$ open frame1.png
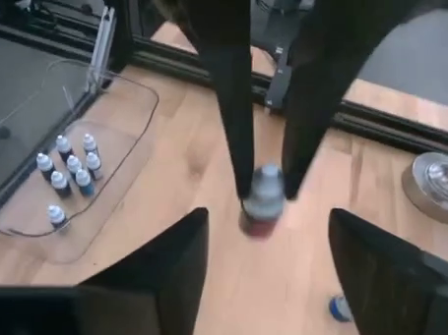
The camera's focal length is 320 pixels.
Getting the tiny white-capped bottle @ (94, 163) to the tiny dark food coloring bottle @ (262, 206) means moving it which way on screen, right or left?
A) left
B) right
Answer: B) right
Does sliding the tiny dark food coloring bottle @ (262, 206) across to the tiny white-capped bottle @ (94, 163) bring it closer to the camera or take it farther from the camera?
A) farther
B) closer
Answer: A) farther
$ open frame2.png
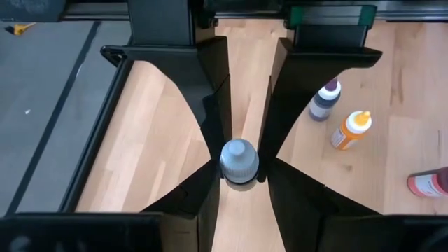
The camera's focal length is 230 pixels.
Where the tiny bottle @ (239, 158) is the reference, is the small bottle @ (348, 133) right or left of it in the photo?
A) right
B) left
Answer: A) right
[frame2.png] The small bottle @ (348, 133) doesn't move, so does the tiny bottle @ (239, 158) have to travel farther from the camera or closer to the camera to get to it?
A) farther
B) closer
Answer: A) farther
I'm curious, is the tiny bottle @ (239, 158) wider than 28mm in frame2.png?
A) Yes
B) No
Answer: B) No
